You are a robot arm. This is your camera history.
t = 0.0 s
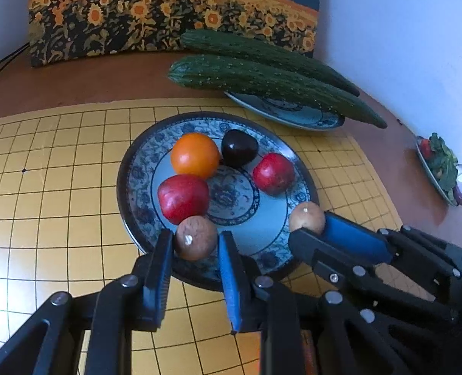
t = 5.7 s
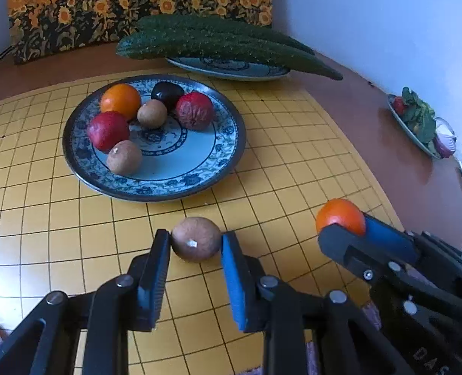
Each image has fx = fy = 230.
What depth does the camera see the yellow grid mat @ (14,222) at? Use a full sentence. The camera sees the yellow grid mat @ (14,222) at a depth of 10.9cm.
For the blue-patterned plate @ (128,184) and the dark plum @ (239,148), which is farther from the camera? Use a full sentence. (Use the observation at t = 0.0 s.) Of the blue-patterned plate @ (128,184) and the dark plum @ (239,148), the one with the larger depth is the dark plum.
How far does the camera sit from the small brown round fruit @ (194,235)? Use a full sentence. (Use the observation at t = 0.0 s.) By my estimate, the small brown round fruit @ (194,235) is 11.4cm from the camera.
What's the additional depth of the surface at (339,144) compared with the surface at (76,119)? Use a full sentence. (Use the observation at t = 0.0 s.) Along the viewing axis, the surface at (339,144) lies beyond the surface at (76,119) by 8.9cm.
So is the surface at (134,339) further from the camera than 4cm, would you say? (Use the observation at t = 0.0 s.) yes
